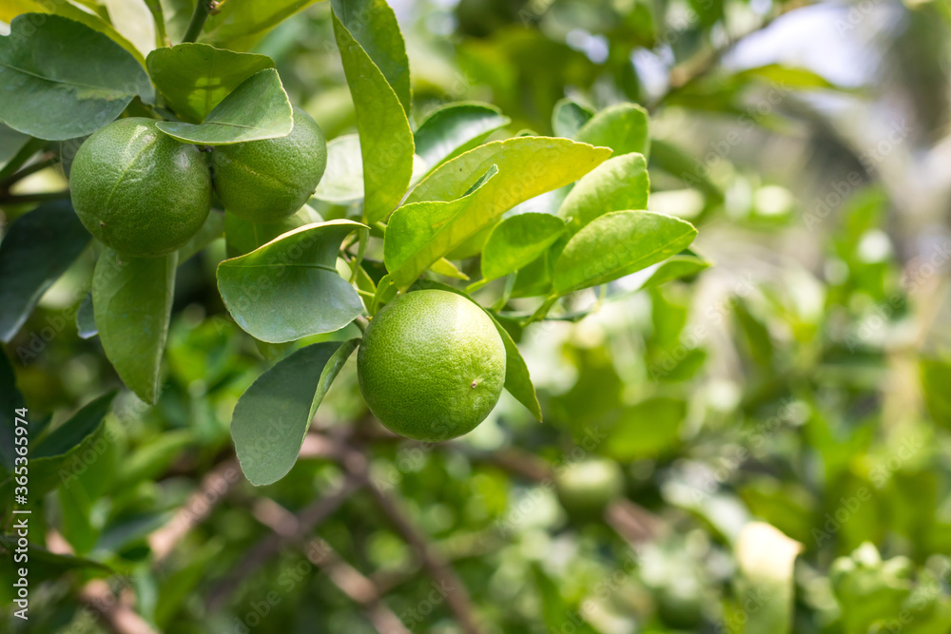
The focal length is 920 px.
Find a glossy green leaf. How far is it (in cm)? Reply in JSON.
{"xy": [513, 171], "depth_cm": 29.2}
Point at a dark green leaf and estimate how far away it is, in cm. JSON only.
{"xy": [134, 316], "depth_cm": 33.6}
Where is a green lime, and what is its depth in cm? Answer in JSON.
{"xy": [431, 366], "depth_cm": 29.3}
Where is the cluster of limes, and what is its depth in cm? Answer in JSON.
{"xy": [182, 182], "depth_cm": 29.7}
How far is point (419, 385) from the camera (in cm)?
29.4
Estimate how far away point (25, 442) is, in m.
0.39
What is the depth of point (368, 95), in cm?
30.1
